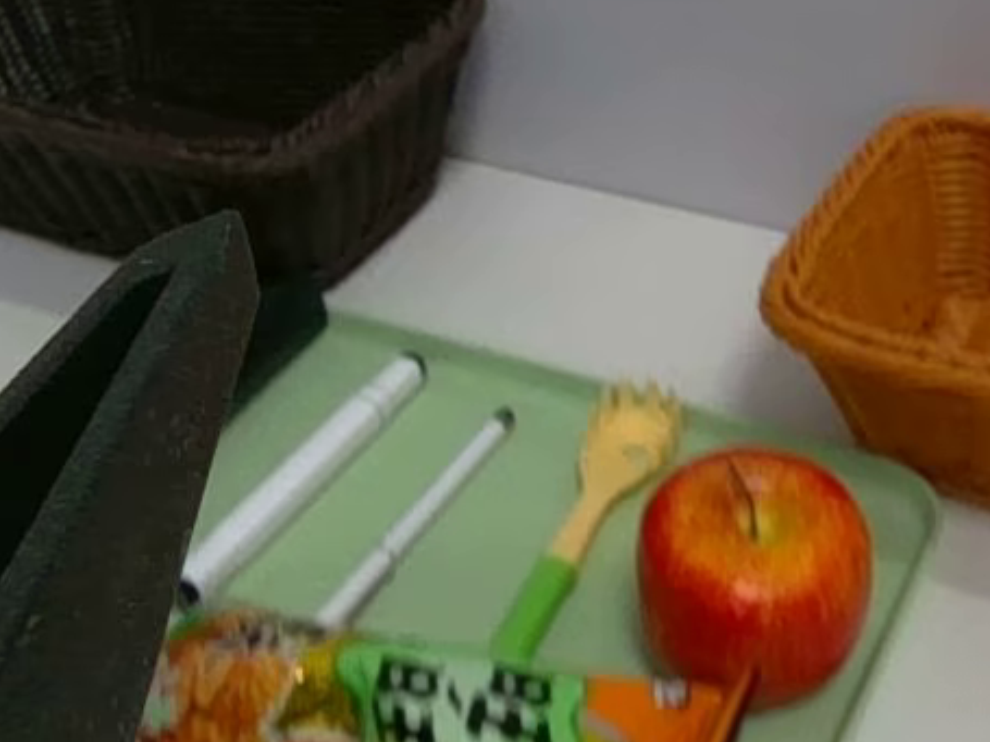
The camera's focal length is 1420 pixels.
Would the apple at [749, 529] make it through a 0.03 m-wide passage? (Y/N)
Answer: N
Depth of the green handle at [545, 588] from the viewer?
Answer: roughly 51.0 cm
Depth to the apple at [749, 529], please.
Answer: roughly 44.1 cm
